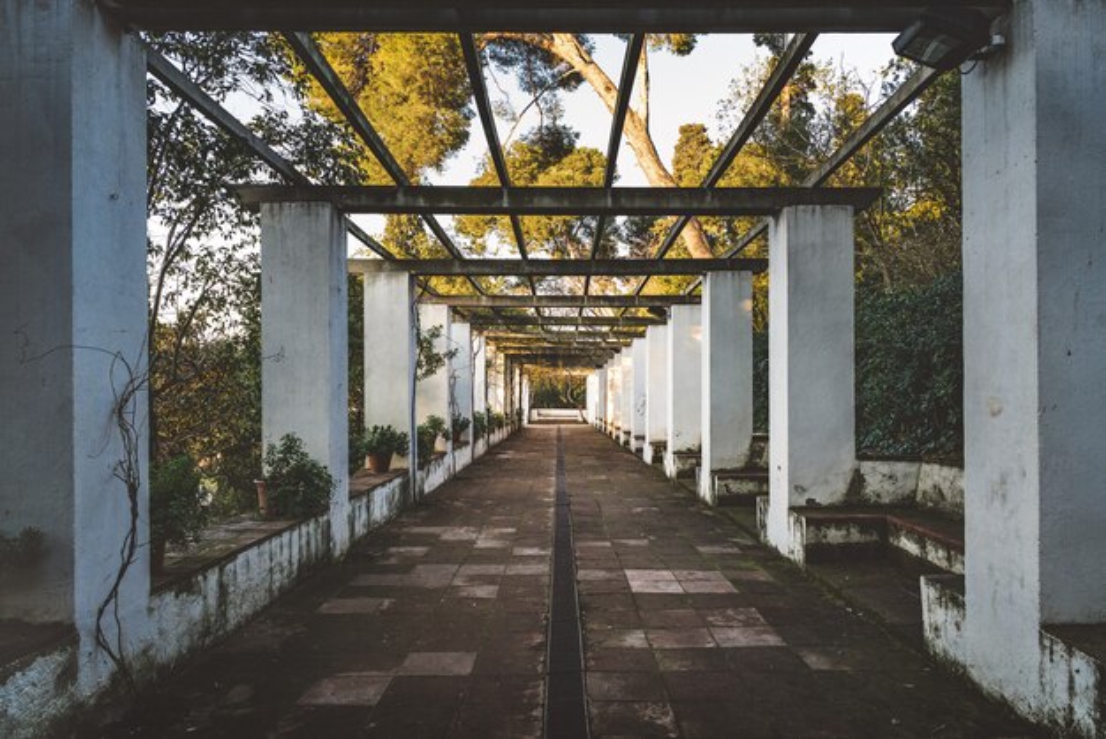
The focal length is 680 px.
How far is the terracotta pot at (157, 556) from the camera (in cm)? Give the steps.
Edge pixels: (158, 538), (156, 575)
Physical size: about 21.7 cm
Size in pixels = sqrt((158 - 156)^2 + (575 - 538)^2) = 37 px
Depth = focal length * physical size / size in pixels = 680 * 21.7 / 37 = 398.8 cm
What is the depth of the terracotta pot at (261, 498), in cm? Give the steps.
Edge pixels: (259, 478), (264, 518)
Physical size: about 35.4 cm
Size in pixels = sqrt((264 - 259)^2 + (518 - 478)^2) = 40 px
Depth = focal length * physical size / size in pixels = 680 * 35.4 / 40 = 601.8 cm
